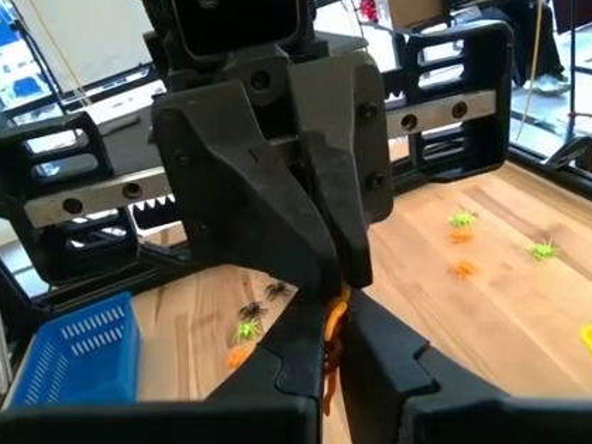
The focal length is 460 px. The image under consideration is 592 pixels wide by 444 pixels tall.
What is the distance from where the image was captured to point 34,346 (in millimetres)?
502

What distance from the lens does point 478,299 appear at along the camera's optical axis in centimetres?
45.2

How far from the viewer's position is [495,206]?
1.895 feet

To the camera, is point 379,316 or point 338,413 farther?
point 338,413

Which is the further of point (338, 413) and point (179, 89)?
point (338, 413)

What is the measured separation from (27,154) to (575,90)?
352.3cm

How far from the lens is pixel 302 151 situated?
0.129 metres

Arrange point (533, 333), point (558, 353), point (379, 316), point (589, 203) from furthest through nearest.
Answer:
1. point (589, 203)
2. point (533, 333)
3. point (558, 353)
4. point (379, 316)

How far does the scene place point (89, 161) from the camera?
16.1 cm

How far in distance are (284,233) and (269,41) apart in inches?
3.65

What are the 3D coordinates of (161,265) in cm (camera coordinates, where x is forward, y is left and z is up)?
(64.6, 19.1, -6.2)

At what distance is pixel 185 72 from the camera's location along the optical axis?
0.536 ft

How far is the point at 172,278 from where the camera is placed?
0.652m

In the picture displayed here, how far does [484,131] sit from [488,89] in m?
0.018

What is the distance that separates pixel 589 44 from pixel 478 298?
379.2 cm

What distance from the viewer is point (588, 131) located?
251.4cm

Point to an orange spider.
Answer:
[329, 344]

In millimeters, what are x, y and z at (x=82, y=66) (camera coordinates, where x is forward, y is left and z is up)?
(3098, 1456, 1056)
